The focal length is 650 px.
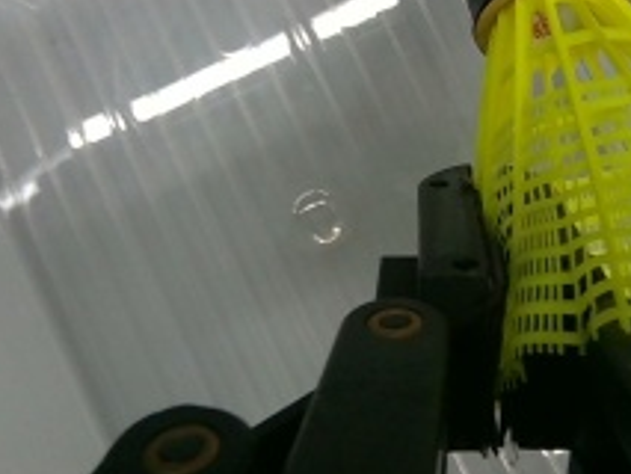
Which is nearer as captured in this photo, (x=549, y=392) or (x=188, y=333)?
(x=549, y=392)

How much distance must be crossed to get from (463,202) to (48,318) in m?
0.125

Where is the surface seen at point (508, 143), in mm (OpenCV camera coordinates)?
(28, -13, 89)

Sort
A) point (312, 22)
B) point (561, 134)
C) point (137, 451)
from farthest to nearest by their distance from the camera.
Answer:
point (312, 22) > point (561, 134) > point (137, 451)

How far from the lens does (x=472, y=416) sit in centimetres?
8.0

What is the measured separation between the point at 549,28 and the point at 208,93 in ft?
0.325

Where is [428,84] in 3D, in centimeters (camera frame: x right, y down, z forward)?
(2.8, -3.8, 15.7)

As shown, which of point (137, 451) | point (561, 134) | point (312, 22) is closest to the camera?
point (137, 451)

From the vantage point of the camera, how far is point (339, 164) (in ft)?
0.534

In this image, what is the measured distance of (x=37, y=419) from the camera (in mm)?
182

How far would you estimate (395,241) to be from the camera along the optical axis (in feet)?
0.528

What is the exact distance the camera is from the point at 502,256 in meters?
0.086

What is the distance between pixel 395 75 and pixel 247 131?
0.131ft

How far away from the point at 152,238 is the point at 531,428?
119mm

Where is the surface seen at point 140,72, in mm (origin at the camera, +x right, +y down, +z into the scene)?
(-44, -42, 170)

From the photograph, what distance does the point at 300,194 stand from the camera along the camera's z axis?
165 mm

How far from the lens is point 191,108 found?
6.64 inches

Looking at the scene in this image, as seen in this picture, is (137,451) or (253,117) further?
(253,117)

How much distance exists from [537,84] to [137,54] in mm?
114

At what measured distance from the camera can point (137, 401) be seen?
176 millimetres

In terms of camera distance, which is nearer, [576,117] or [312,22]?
[576,117]

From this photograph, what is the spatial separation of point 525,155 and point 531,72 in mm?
13

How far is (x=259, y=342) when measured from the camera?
169 millimetres
